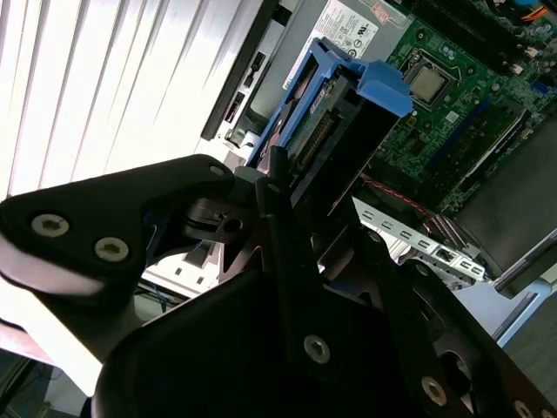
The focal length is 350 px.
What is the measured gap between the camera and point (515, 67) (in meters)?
0.377

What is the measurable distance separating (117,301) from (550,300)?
222.2 centimetres

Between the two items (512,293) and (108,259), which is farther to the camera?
(512,293)

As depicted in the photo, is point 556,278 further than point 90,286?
Yes

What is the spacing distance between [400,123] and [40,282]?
1.413ft

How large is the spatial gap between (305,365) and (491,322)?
65.4 centimetres

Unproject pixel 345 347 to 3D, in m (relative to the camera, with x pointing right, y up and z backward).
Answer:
(0.014, -0.029, -0.071)

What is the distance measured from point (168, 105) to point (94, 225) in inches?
16.14

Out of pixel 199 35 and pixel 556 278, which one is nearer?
pixel 199 35

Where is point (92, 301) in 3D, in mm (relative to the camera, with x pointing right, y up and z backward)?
(-36, -18, -66)

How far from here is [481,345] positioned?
95mm

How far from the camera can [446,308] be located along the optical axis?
0.106 m

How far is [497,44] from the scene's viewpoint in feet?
1.240

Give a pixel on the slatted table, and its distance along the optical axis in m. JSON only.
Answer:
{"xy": [105, 78], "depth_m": 0.430}

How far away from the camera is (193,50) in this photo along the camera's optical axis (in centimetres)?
41.1

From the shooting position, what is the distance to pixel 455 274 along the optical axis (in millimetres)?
399

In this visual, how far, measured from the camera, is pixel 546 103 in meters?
0.411

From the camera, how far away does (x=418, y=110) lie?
0.420m
